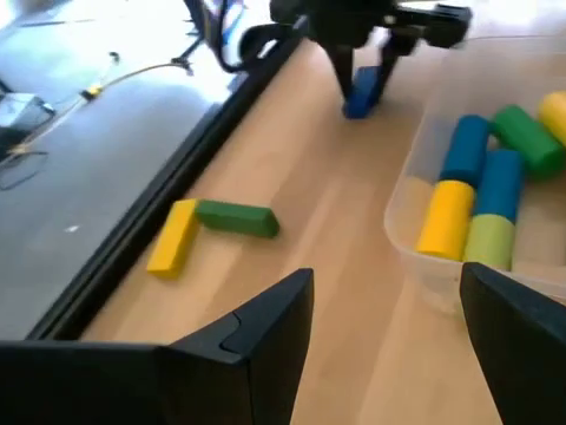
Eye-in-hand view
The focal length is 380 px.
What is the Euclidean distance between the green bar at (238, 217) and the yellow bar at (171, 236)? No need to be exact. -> Estimated: 7 cm.
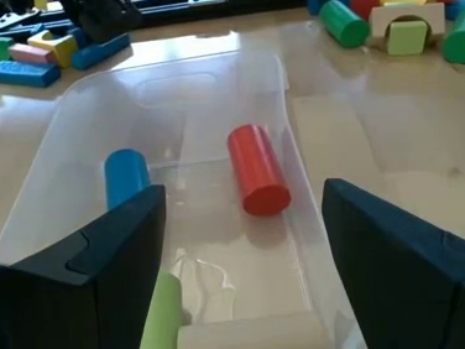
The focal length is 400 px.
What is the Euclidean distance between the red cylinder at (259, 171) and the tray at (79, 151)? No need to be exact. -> Estimated: 17 cm.
